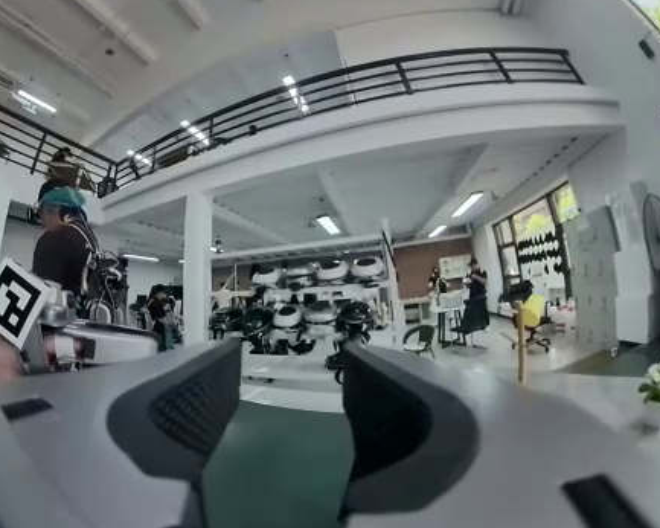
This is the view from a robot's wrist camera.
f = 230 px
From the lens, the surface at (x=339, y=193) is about 3445 mm away.
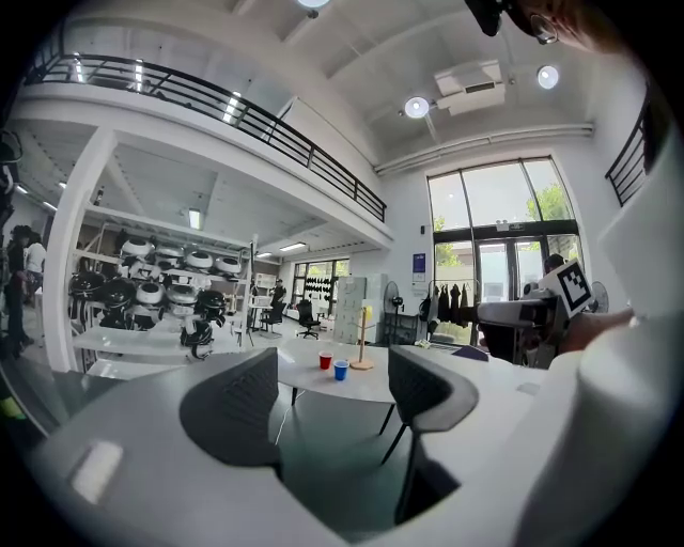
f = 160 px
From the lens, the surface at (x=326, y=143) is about 3016 mm away.
